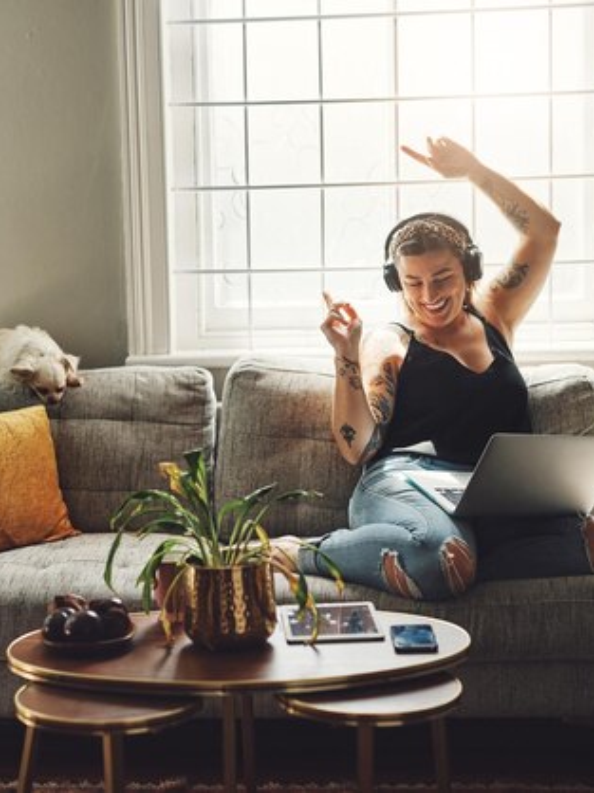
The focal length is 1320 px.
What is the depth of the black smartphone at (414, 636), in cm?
224.8
